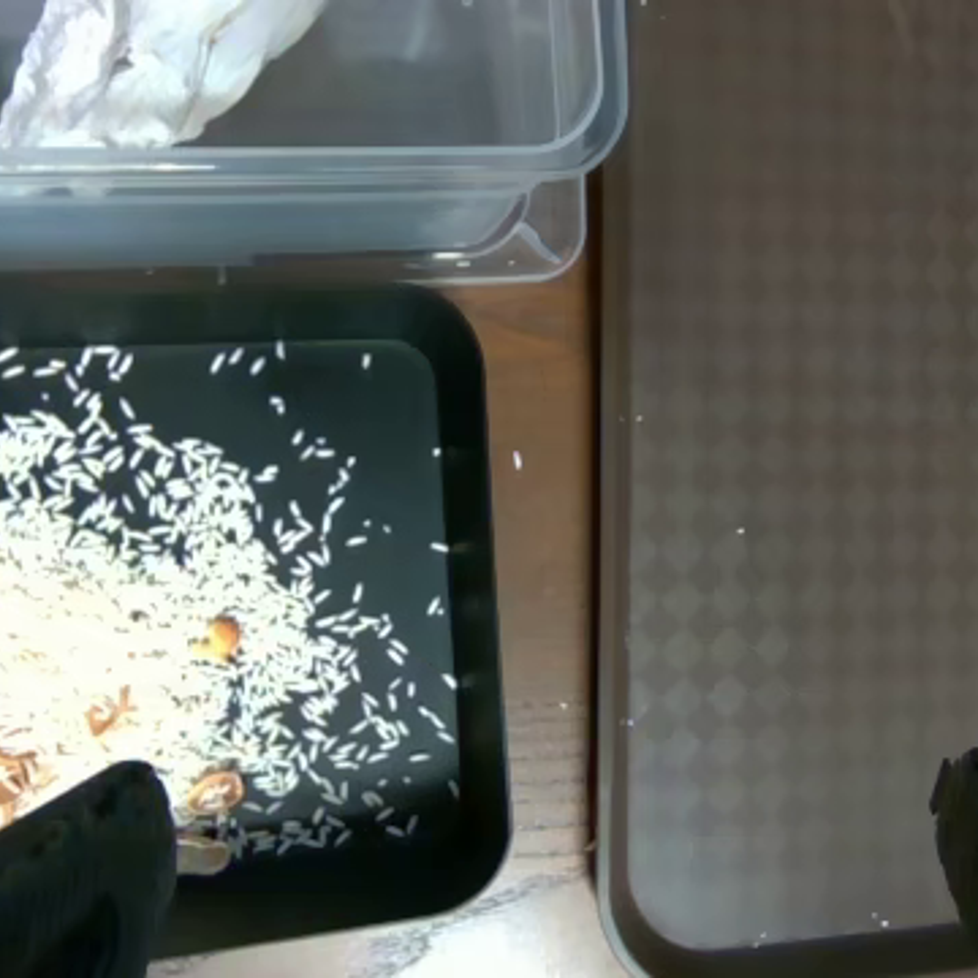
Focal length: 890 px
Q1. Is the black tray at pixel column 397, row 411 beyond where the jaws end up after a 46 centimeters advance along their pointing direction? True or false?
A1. False.

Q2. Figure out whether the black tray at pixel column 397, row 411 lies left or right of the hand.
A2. Left.

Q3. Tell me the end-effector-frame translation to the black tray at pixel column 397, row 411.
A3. 4.9 centimeters left / 3.4 centimeters down / 20.5 centimeters forward.

